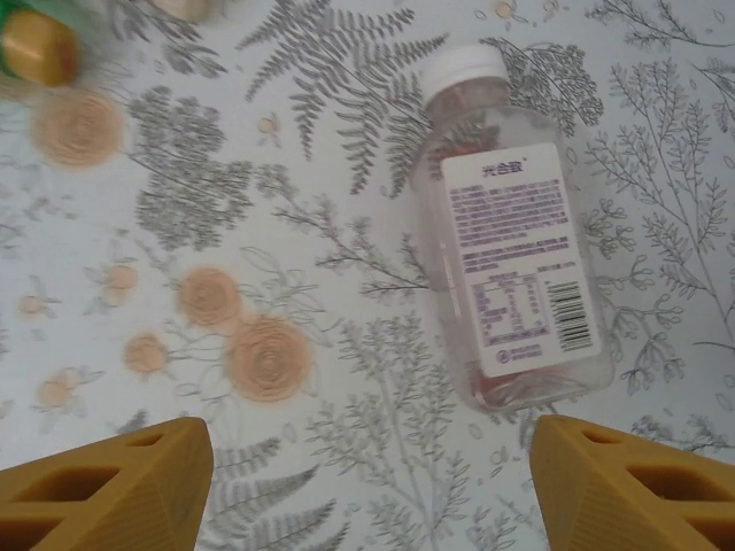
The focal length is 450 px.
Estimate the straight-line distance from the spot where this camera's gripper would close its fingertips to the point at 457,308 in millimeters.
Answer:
101

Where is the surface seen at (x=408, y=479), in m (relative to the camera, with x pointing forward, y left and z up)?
(0.216, -0.019, -0.098)

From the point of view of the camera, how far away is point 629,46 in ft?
0.813

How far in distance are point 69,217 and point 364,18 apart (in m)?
0.179

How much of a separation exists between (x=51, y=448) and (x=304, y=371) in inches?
4.73

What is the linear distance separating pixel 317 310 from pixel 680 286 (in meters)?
0.190

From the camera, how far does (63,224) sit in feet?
0.706

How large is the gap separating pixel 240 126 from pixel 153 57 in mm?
57

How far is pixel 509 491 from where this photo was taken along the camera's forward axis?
8.62 inches

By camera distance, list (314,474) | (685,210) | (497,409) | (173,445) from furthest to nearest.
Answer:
(685,210)
(314,474)
(497,409)
(173,445)

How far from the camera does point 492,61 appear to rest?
0.197m

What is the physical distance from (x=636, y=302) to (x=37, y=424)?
0.977ft

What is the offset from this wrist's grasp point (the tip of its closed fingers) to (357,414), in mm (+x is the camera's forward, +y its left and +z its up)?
(124, 6, -33)

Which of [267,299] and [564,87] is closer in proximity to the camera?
[267,299]

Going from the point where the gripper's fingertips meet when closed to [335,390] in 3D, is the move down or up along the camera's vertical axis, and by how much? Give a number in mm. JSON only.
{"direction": "down", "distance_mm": 22}

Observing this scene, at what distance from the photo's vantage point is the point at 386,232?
227 mm

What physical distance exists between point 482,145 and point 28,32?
0.201 m

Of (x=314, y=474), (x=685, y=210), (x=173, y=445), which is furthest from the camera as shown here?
(x=685, y=210)

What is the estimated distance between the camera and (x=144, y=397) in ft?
0.690

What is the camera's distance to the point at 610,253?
23.5 centimetres

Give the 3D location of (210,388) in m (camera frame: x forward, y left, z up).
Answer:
(0.213, 0.075, -0.054)

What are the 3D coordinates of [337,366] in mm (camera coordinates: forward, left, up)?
(219, 15, -45)

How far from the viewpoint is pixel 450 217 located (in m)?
0.188

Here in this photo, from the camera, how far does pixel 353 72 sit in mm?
234

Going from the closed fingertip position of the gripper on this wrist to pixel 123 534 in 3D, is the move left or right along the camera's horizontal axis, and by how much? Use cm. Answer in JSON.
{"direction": "left", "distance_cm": 3.5}

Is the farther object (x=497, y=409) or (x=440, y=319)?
(x=440, y=319)

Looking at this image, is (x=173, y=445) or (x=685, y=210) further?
(x=685, y=210)
